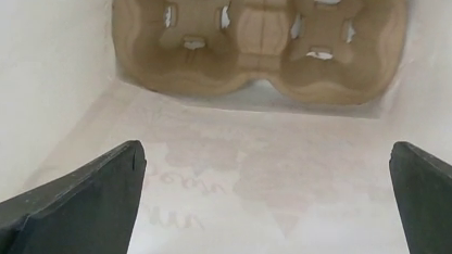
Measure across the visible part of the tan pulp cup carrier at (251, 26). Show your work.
Real size ~ 21.6 cm
Opposite edges: (113, 17), (404, 38)
Size in the image = sqrt((404 - 113)**2 + (38 - 17)**2) = 292 px
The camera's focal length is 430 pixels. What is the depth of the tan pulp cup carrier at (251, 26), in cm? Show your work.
Distance = focal length * real size / size in the image = 430 * 21.6 / 292 = 31.8 cm
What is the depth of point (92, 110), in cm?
26.7
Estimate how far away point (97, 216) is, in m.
0.108
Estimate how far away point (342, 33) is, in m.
0.364
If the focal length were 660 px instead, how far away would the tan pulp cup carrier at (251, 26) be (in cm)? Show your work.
Distance = focal length * real size / size in the image = 660 * 21.6 / 292 = 48.8 cm
